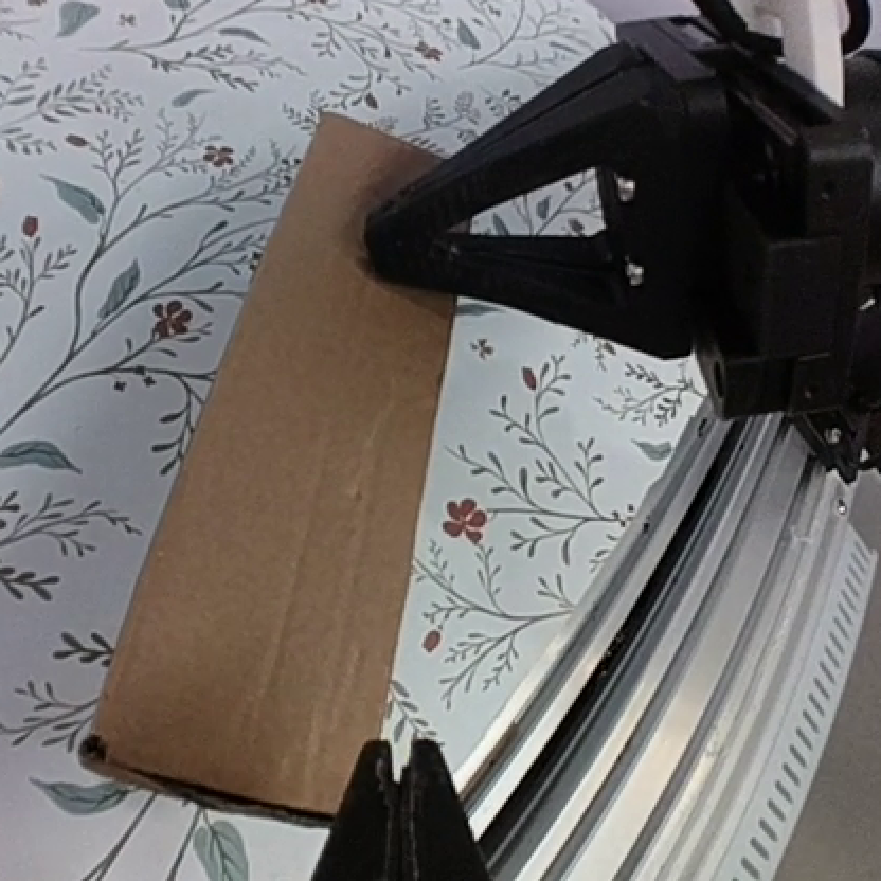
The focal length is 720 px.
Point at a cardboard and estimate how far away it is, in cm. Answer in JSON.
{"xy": [246, 685], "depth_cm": 12.4}
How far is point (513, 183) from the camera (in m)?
0.150
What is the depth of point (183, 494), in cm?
13.7
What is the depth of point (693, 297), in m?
0.152
